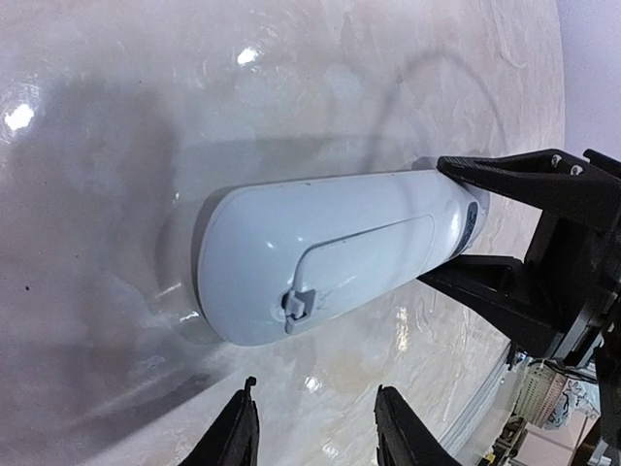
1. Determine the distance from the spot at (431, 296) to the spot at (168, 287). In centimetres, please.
Roughly 15.2 centimetres
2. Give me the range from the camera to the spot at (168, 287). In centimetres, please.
Roughly 8.5 centimetres
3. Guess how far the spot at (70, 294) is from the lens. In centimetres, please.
Roughly 6.8 centimetres
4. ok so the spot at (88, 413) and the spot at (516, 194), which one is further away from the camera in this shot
The spot at (516, 194)
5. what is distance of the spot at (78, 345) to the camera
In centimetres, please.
Roughly 7.0 centimetres
